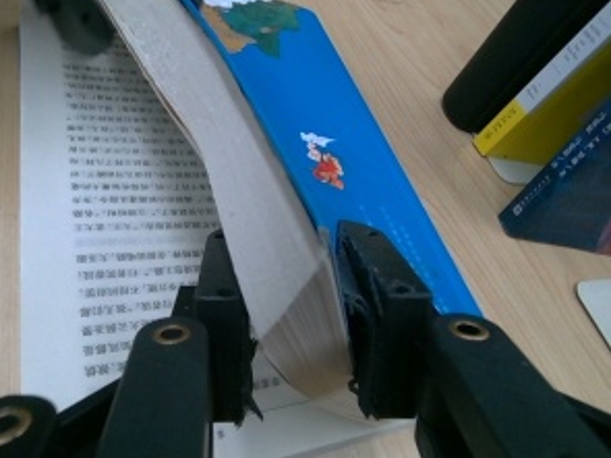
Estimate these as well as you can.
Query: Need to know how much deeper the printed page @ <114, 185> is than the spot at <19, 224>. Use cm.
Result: 2.6 centimeters
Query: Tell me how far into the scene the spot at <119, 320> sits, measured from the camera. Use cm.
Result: 16.1 centimeters
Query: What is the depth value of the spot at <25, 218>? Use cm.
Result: 16.8 centimeters
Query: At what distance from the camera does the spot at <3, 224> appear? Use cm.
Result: 16.3 centimeters
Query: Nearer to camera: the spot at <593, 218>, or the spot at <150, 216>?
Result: the spot at <150, 216>
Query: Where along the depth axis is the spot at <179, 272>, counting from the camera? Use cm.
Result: 18.0 centimeters
